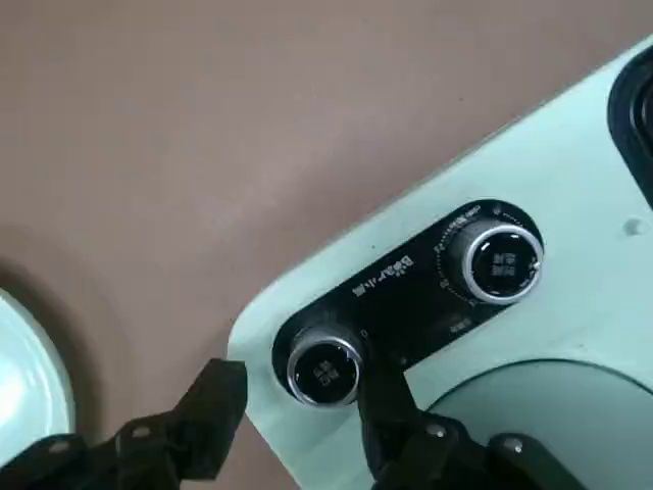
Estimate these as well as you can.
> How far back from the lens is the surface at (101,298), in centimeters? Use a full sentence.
The surface at (101,298) appears at a camera distance of 24.1 centimeters.
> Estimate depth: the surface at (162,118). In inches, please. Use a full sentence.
From the viewpoint of this photo, the surface at (162,118) is 9.0 inches away.
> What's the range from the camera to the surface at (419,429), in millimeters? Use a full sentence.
From where the picture was taken, the surface at (419,429) is about 100 millimeters away.
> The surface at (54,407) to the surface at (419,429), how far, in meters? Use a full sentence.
The surface at (54,407) and the surface at (419,429) sit about 0.236 meters from each other.
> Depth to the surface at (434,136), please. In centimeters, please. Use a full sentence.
From the lens, the surface at (434,136) is about 22.4 centimeters away.
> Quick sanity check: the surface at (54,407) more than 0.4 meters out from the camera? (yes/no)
no
